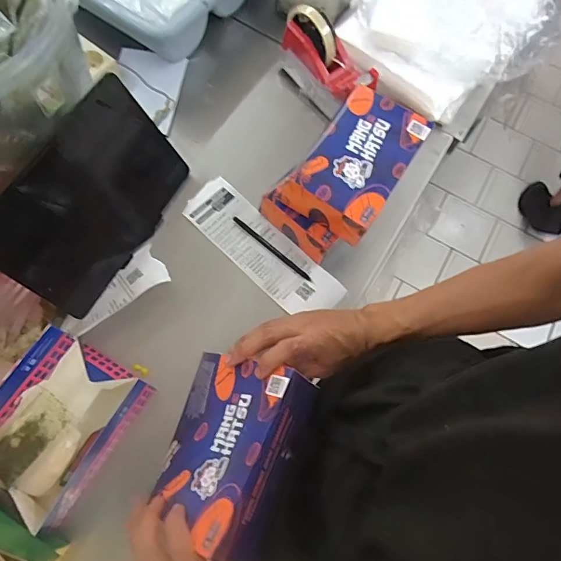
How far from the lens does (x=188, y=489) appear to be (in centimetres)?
43.2

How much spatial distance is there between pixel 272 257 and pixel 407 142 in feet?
0.733

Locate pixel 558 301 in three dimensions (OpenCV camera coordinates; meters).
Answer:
(0.255, 0.019, 0.408)

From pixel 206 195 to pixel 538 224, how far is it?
4.480ft

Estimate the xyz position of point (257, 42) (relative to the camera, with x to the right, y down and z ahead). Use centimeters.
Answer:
(-3.8, -39.1, 73.2)

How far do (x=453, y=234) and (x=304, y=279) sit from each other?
3.840 ft

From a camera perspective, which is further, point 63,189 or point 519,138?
point 519,138

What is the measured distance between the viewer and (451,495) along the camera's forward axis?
261 mm

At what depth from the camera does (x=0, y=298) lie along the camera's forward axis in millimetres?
557

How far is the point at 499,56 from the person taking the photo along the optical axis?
0.697m

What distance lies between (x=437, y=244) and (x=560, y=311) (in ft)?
3.747

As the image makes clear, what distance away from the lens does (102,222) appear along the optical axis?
77.2 centimetres

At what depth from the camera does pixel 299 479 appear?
1.726 feet

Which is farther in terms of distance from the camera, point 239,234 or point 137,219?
point 137,219

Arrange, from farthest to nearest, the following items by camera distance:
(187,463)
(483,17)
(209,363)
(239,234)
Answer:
(483,17) > (239,234) > (209,363) > (187,463)

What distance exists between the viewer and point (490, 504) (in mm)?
235

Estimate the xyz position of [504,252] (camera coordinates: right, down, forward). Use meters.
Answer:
(0.812, -0.100, 1.616)

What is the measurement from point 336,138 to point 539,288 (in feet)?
0.916

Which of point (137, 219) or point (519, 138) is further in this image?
point (519, 138)

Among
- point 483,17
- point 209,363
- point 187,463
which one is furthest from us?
point 483,17

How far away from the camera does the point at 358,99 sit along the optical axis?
56.1 centimetres

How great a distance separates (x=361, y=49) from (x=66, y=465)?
68.0cm

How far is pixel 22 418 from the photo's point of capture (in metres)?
0.479
